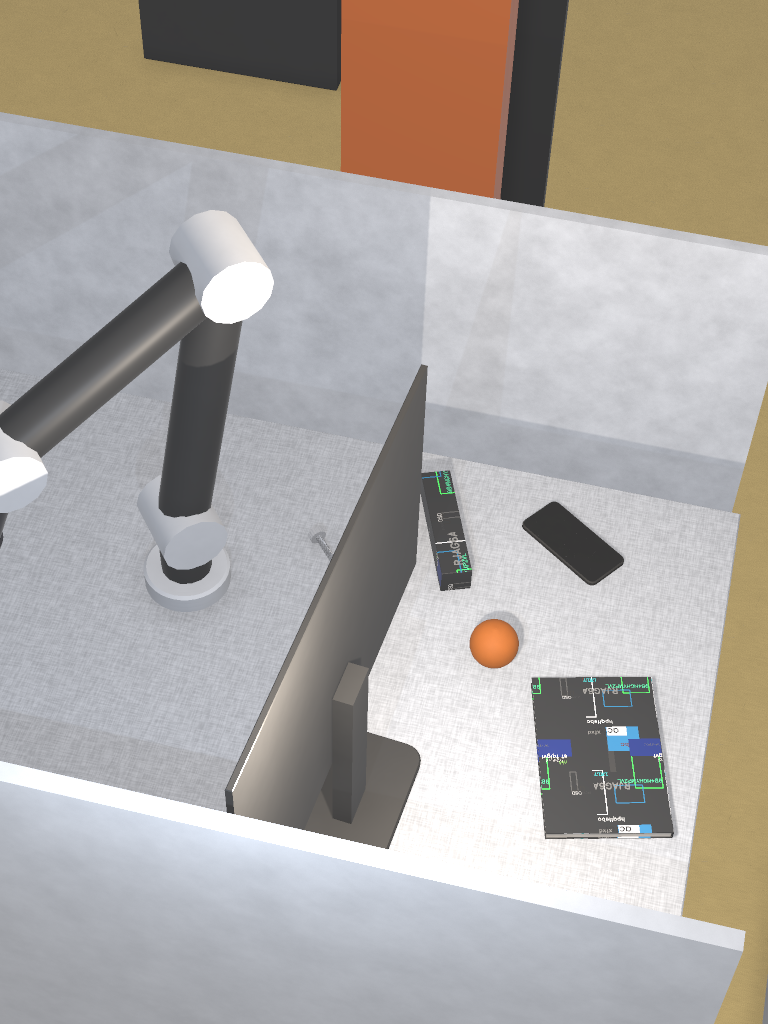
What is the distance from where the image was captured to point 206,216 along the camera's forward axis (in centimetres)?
203.7

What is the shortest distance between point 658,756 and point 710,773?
99.0cm

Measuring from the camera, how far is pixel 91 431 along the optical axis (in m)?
2.628

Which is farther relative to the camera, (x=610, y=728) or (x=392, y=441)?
(x=610, y=728)

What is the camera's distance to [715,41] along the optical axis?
4.668 metres

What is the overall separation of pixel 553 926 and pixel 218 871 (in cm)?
32.0

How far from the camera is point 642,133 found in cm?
441.0

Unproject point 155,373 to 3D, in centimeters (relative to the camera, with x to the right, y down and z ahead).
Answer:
(-39.7, -24.1, 303.4)

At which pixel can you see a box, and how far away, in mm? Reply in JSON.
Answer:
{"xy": [445, 531], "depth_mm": 2467}

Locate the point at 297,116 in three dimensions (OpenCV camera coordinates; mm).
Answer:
(-219, -1003, 4423)

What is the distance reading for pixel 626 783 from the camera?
2.241 metres

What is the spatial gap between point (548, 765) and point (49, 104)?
2.780 metres

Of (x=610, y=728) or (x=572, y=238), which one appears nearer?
(x=610, y=728)

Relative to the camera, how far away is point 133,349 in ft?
6.624

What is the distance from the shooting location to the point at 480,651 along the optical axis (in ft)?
7.637

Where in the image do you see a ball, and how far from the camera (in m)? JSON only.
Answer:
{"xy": [494, 643], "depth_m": 2.320}

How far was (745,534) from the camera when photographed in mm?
3579

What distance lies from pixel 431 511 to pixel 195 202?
639 mm

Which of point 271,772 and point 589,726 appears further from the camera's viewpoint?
point 589,726
